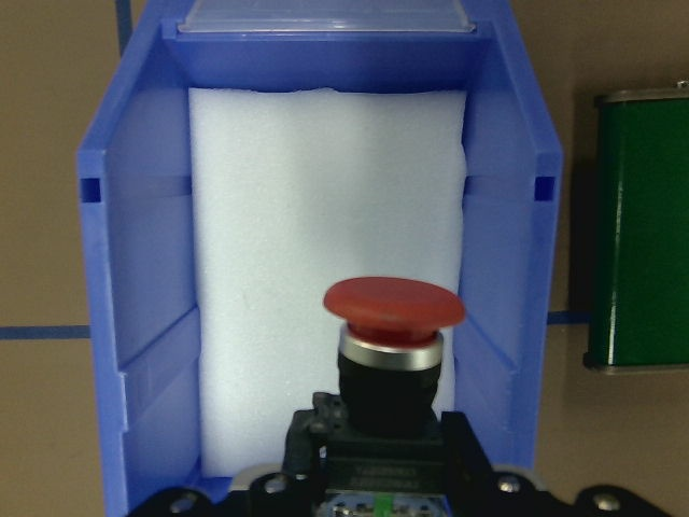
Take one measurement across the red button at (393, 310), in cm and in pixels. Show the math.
Real size ≈ 4.1 cm
Edge pixels: (324, 301), (462, 320)
Size in the image = √((462 - 324)² + (320 - 301)²) = 139 px
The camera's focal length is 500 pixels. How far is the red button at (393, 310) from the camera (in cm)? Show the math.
Distance from the camera = focal length · real size / size in the image = 500 · 4.1 / 139 = 14.7 cm
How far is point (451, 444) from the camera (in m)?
0.131
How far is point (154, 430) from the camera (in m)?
0.262
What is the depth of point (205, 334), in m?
0.330
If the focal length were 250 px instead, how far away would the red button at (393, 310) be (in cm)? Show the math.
Distance from the camera = focal length · real size / size in the image = 250 · 4.1 / 139 = 7.4 cm
